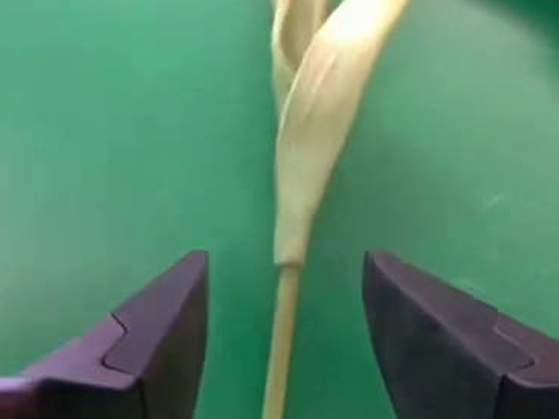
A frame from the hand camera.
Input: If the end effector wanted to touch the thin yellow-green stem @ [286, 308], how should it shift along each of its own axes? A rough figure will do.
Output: Left: 2 millimeters / down: 17 millimeters / forward: 12 millimeters.
